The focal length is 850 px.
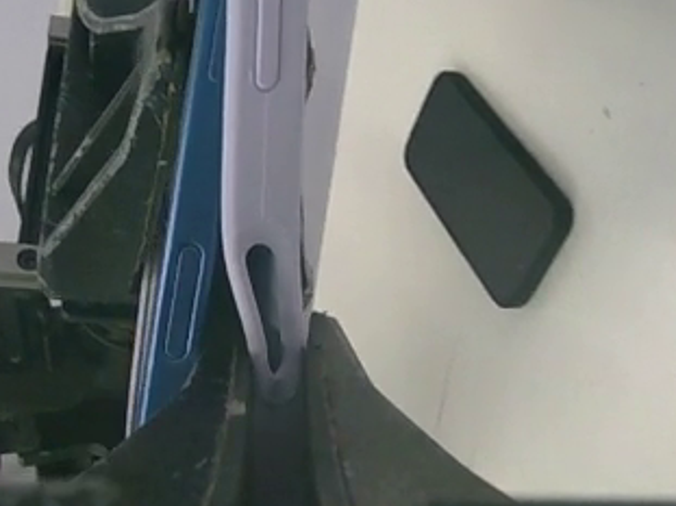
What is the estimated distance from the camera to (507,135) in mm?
477

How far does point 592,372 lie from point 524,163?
114 mm

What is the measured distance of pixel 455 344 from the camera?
536mm

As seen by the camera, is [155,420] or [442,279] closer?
[155,420]

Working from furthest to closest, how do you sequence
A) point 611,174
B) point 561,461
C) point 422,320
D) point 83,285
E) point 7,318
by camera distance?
1. point 422,320
2. point 561,461
3. point 611,174
4. point 7,318
5. point 83,285

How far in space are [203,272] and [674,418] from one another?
0.311 metres

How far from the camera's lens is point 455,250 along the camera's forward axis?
1.762ft

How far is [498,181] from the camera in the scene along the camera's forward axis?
0.476 m

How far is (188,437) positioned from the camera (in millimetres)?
90

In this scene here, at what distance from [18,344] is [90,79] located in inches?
3.80

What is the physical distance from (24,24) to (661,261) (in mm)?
491

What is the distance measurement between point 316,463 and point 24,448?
227 millimetres

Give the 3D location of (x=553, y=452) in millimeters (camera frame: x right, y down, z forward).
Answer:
(113, 105, 455)

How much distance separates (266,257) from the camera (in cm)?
12.3

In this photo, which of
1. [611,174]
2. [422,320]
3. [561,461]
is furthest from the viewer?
[422,320]

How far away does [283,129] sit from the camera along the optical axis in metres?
0.119

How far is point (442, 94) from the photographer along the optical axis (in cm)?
52.5

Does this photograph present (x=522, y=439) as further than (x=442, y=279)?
No

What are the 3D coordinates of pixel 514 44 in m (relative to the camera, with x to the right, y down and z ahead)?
(0.099, -0.118, 0.482)

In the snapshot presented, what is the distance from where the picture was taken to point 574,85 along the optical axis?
43.9 cm

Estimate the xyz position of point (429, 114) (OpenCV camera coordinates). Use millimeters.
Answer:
(57, -88, 538)

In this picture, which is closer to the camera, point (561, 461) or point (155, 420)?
point (155, 420)

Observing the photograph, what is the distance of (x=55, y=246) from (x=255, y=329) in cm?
7.8
